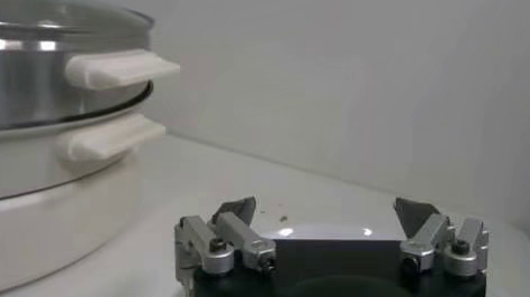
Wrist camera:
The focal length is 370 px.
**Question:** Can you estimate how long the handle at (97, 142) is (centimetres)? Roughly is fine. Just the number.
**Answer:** 9

